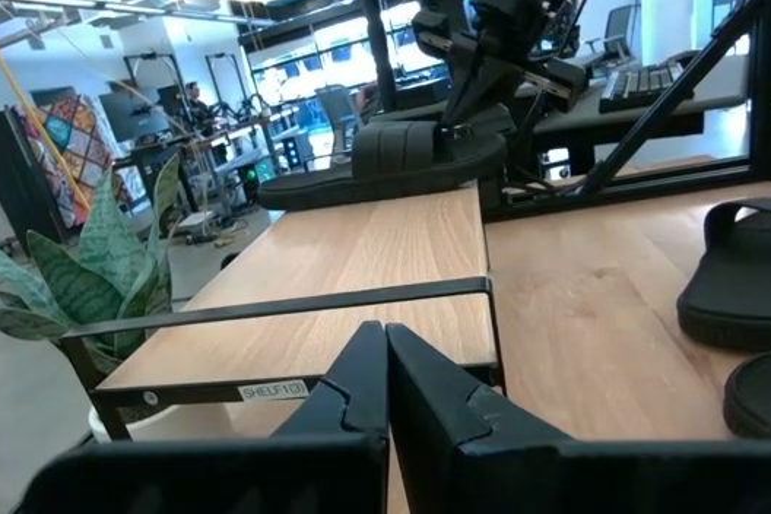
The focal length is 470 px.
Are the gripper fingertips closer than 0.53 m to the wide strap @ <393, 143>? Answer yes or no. yes
